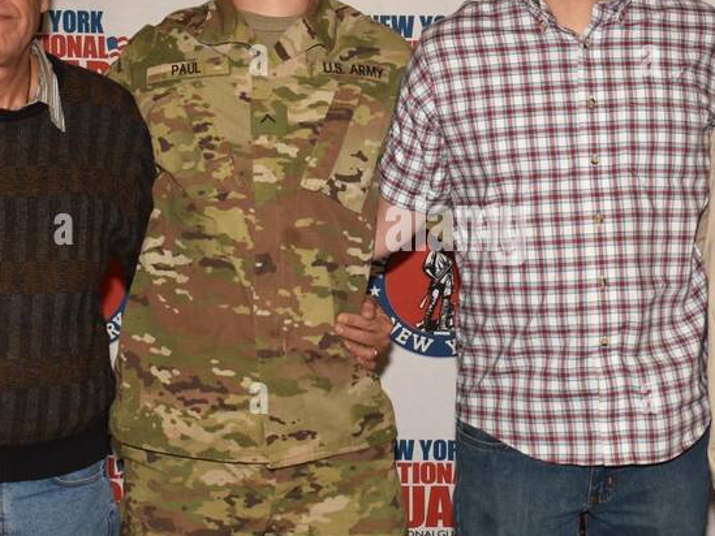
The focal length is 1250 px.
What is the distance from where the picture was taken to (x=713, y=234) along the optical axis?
226cm

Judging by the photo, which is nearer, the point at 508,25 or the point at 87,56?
the point at 508,25

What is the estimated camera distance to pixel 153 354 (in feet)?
7.88

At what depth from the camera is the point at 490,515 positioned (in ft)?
7.62

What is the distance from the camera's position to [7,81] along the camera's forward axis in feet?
7.31

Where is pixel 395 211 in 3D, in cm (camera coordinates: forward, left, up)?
(246, -8, 11)

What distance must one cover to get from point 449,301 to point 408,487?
0.51 m

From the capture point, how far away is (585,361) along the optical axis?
2.26 meters

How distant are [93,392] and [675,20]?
1.29 metres

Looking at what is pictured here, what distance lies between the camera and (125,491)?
2415 millimetres

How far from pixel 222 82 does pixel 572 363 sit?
858 millimetres

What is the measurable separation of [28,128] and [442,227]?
0.90 m

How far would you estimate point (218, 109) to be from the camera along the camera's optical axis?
2.42 metres

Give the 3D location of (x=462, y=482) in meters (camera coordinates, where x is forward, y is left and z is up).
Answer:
(2.40, -0.21, -0.42)

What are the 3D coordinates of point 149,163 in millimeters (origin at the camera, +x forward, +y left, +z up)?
(2418, 393, 199)

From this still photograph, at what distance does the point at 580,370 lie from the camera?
2259mm

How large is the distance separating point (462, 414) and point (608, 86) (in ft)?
2.24

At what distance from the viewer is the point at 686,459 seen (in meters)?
2.28

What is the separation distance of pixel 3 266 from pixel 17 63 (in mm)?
364

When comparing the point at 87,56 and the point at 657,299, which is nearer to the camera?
the point at 657,299
